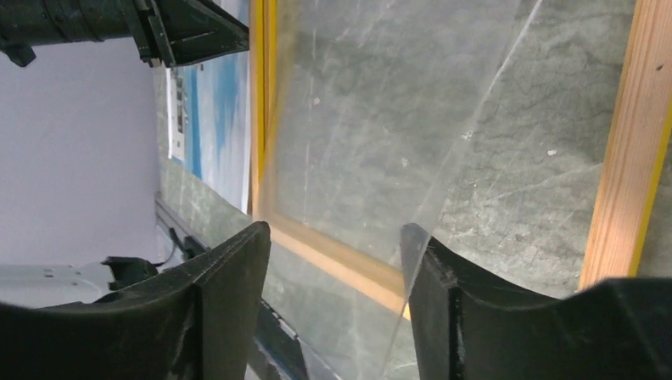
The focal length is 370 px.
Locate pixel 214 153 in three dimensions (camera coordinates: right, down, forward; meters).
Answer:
(-0.168, -0.051, 0.516)

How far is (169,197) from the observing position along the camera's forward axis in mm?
728

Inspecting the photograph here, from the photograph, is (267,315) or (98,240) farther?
(98,240)

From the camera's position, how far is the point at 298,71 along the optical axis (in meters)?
0.346

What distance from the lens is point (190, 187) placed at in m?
0.626

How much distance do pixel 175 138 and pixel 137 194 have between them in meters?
0.212

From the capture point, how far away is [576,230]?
182mm

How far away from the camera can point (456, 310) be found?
71mm

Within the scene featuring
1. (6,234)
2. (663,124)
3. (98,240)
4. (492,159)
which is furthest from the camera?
(98,240)

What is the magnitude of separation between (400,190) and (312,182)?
10.9 centimetres

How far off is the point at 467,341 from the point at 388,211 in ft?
0.712

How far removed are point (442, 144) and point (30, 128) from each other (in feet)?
2.305

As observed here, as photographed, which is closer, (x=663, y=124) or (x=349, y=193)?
(x=663, y=124)

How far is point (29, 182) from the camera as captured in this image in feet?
2.130

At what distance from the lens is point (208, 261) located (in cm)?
10.1

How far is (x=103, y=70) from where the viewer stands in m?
0.664

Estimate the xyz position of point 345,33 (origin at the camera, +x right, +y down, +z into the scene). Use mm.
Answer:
(8, -125, 290)

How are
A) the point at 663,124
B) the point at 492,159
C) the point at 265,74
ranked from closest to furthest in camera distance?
1. the point at 663,124
2. the point at 492,159
3. the point at 265,74

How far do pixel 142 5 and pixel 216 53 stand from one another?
2.89 inches

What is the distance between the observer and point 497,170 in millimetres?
210

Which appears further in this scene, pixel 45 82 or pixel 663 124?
pixel 45 82

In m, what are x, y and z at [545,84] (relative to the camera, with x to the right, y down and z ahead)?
(0.108, -0.054, 0.183)

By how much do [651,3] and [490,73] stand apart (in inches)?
2.92
